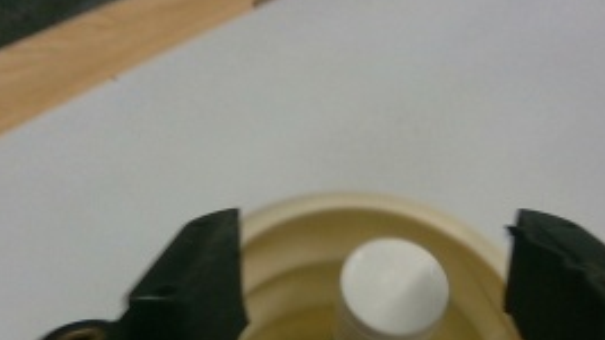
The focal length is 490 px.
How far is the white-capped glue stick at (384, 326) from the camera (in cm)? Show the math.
Real size ≈ 2.1 cm
Opposite edges: (339, 321), (431, 333)
Apparent size = √((431 - 339)² + (333 - 321)²) = 93 px
Distance from the camera = focal length · real size / apparent size = 490 · 2.1 / 93 = 11.1 cm
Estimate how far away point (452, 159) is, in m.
0.272
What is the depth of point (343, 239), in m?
0.136
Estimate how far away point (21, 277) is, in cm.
21.4
